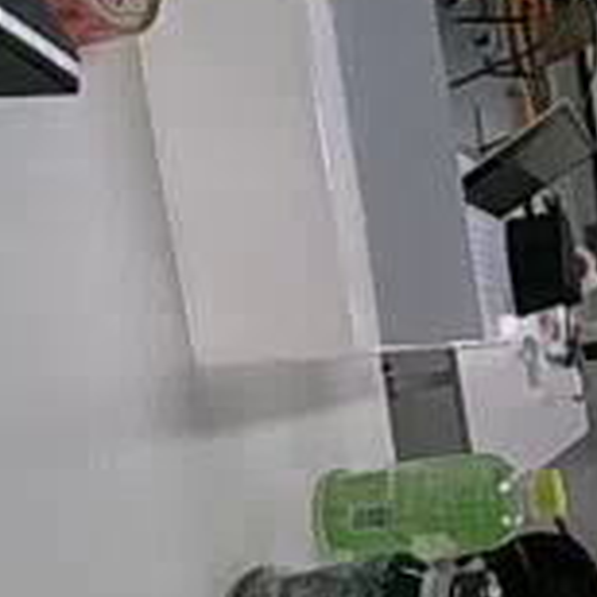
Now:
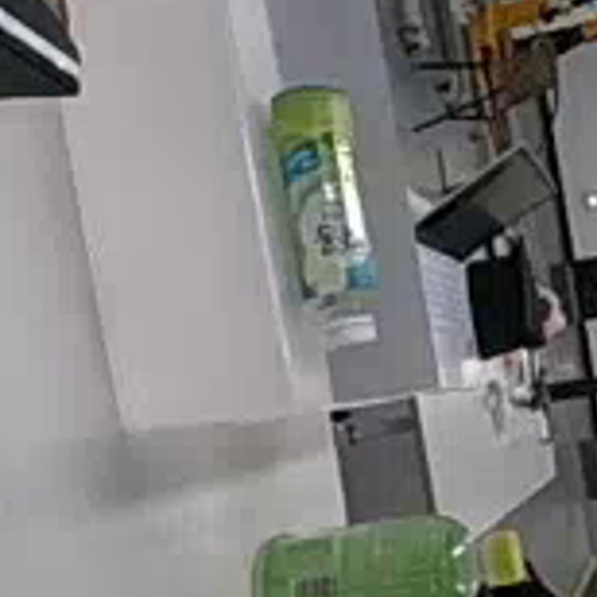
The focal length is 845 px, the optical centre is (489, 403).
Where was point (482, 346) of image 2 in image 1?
[519, 303]
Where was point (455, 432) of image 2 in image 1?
[492, 385]
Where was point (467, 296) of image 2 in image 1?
[505, 254]
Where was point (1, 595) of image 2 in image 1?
[106, 504]
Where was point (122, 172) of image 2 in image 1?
[204, 124]
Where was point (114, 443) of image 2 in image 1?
[195, 376]
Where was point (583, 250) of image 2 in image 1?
out of view
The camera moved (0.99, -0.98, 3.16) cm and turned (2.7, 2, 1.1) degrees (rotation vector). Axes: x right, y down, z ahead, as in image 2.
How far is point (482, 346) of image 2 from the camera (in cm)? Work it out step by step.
In image 1: (519, 303)
Lens distortion: small
Corrected for the turn = (519, 303) rotated by (-2.7, -2, -1.1) degrees = (488, 343)
Parallax in x = 488 − 482 = 6 px, too small to triangulate
Depth ≈ 163.5 cm
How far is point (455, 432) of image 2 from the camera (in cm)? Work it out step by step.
In image 1: (492, 385)
Lens distortion: small
Corrected for the turn = (492, 385) rotated by (-2.7, -2, -1.1) degrees = (463, 425)
Parallax in x = 463 − 455 = 8 px, too small to triangulate
Depth ≈ 141.0 cm
